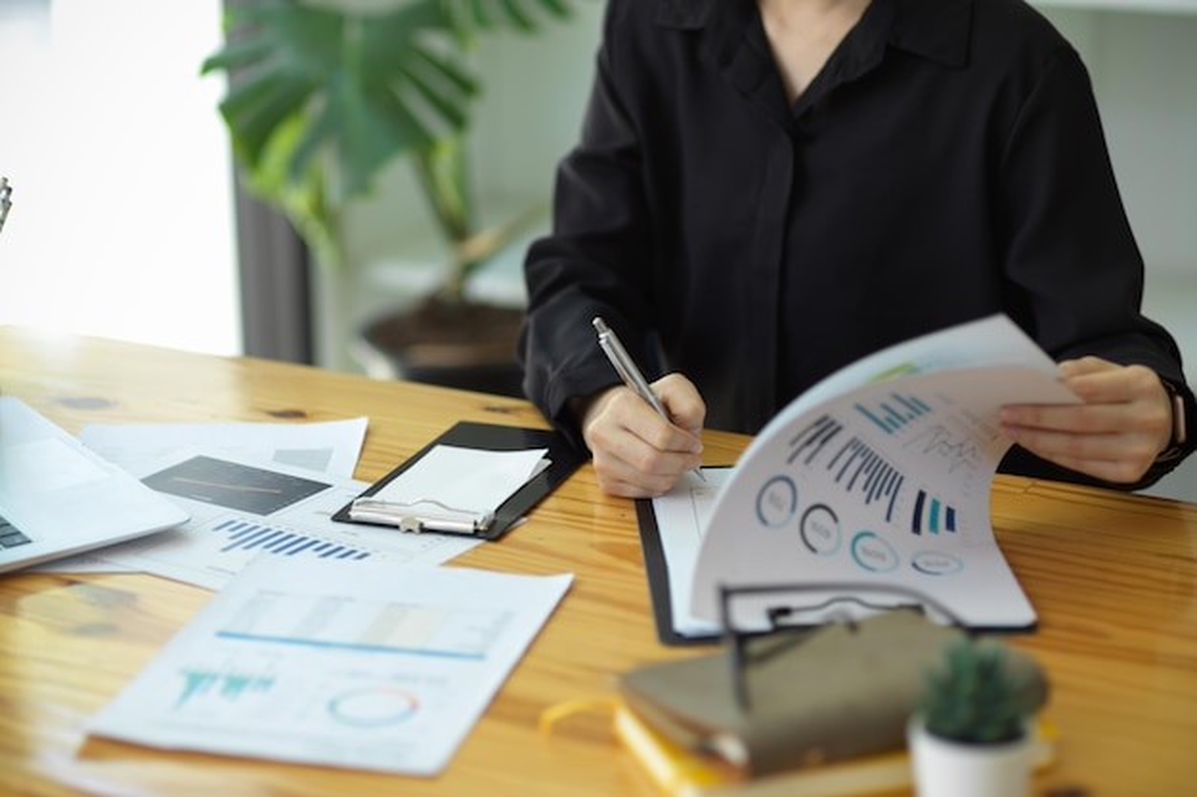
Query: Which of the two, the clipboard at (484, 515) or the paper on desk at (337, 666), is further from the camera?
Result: clipboard
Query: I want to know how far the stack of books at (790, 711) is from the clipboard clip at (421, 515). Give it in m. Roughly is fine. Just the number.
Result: 0.44
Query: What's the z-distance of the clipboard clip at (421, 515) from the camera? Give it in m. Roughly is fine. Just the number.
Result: 1.66
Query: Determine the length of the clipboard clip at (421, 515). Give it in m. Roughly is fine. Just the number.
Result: 0.10
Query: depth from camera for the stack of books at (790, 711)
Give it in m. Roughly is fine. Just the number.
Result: 1.30
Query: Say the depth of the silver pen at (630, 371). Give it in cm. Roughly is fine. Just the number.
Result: 173
